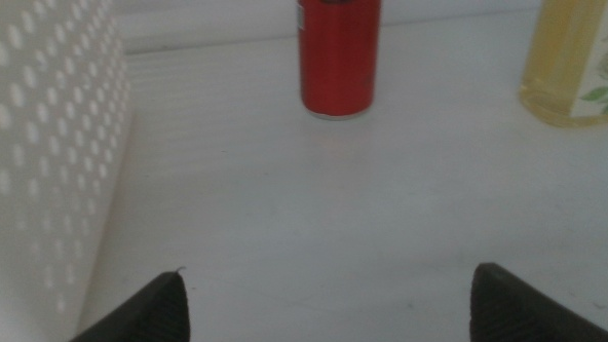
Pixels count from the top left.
[INFO] Vertical direction from the tool axis to the can in wrist view: up
[INFO] hand lateral shift for the can (cm; count right as positive): 1.5
[INFO] the can along-axis offset from the gripper tips (cm): 21.9
